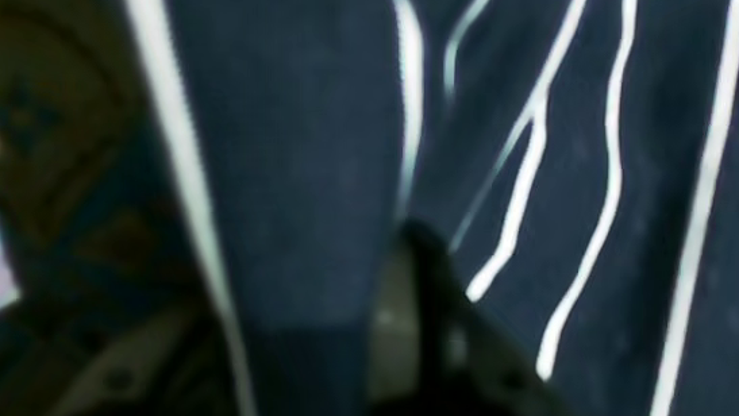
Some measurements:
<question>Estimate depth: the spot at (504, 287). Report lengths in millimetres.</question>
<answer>The camera is 163 millimetres from the spot at (504, 287).</answer>
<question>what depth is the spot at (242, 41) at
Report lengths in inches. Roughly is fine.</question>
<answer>I'd estimate 4 inches.</answer>
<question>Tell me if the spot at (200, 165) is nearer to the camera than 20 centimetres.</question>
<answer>Yep.</answer>
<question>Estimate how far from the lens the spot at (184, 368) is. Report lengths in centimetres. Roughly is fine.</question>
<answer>Somewhere near 9 centimetres.</answer>
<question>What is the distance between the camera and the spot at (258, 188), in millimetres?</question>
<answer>The spot at (258, 188) sits about 92 millimetres away.</answer>
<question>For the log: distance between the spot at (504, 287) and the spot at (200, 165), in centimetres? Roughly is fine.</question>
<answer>I'd say 9 centimetres.</answer>
